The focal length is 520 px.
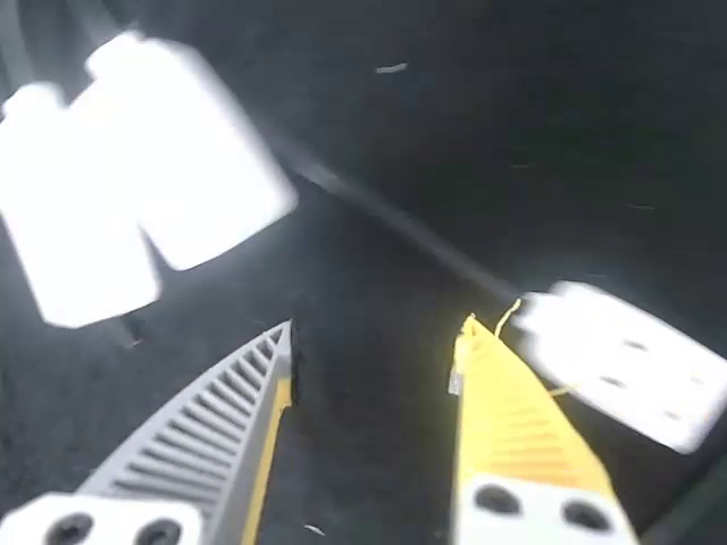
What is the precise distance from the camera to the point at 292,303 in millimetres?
163

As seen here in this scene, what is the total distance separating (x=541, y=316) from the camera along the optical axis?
0.513 feet

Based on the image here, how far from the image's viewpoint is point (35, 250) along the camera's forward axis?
0.135 metres

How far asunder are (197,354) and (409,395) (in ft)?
0.227

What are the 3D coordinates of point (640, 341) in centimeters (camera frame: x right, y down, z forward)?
(8.5, 2.2, 15.2)

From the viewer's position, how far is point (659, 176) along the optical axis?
164 mm

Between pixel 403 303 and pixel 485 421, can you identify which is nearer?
pixel 485 421

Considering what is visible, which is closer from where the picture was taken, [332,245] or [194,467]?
[194,467]

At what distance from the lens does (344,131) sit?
0.157 metres

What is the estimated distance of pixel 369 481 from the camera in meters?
0.172

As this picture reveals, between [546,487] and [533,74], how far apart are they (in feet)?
0.411

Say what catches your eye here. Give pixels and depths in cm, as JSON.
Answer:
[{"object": "socket", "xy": [624, 362], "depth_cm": 15.2}]

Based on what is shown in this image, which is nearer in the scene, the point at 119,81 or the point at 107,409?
the point at 119,81

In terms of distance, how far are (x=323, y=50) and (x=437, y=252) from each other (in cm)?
7.0

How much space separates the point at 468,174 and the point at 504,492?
106mm

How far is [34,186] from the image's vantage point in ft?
0.438

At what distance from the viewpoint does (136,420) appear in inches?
6.47

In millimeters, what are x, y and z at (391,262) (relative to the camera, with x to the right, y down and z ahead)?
(13, -1, 163)
